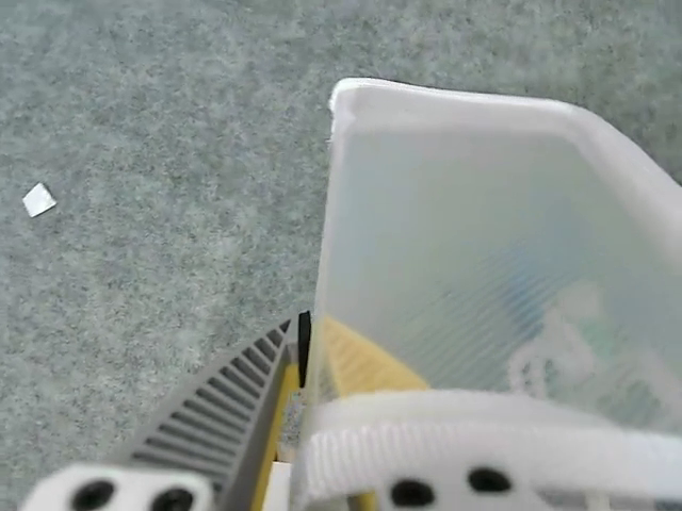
Camera distance of the pouch near x=480, y=267? In centimeters, please.
Answer: It's about 19.0 cm away.
Camera distance of the spot at x=252, y=213? In centimeters, please.
Answer: It's about 23.8 cm away.
Camera distance of the spot at x=150, y=218? In centimeters, please.
Answer: It's about 23.7 cm away.
